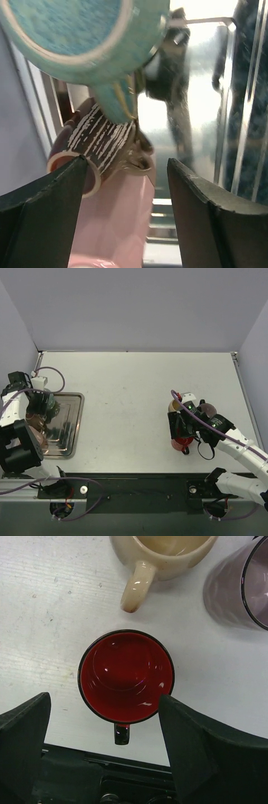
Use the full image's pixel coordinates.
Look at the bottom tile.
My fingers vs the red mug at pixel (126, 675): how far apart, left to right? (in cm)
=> 2.6 centimetres to the right.
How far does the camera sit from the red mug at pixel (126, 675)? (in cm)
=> 27.9 centimetres.
